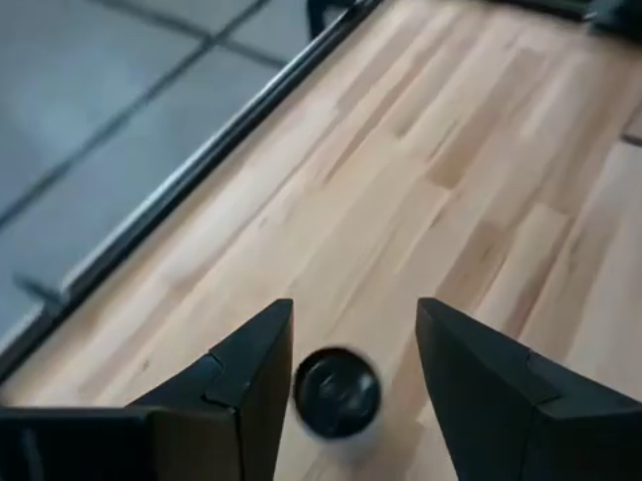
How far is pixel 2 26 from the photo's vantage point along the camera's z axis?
2531 mm

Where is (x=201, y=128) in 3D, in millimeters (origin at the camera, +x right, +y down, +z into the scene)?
(-522, -487, 1887)

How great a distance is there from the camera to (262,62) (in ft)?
6.847

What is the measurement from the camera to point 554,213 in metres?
0.486

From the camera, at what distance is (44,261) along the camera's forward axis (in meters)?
1.612

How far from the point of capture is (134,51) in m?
2.251

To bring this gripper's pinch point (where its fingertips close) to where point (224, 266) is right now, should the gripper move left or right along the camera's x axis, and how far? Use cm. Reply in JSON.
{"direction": "left", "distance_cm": 12.0}

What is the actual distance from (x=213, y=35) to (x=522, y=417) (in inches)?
98.98

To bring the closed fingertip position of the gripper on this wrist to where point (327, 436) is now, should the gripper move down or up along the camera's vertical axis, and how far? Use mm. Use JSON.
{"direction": "down", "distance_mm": 91}

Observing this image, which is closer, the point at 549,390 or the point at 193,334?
the point at 549,390

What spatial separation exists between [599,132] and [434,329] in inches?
22.62

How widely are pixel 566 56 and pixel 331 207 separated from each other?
0.419m

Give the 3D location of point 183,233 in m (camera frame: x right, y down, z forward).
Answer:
(-0.166, -0.009, 0.523)

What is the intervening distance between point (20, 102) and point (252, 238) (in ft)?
7.446

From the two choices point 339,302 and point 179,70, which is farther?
point 179,70

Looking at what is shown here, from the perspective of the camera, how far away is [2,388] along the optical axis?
0.443 metres

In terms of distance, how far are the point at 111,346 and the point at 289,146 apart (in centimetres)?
32.3

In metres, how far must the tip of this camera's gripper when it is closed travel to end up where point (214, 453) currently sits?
0.063

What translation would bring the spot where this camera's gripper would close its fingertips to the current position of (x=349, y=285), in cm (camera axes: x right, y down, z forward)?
(2.1, 2.8, 35.5)

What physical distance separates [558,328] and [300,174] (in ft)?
1.100

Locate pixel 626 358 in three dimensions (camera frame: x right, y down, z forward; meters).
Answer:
(0.283, 0.109, 0.396)

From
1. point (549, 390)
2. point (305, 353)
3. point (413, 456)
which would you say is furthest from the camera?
point (305, 353)

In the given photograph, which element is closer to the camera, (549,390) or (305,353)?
(549,390)

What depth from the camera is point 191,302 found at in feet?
1.552

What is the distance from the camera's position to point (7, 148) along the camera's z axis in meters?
1.971

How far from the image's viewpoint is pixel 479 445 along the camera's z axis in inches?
2.95

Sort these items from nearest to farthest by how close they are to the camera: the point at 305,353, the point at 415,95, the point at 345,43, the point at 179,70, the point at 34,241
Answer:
the point at 305,353, the point at 415,95, the point at 345,43, the point at 34,241, the point at 179,70
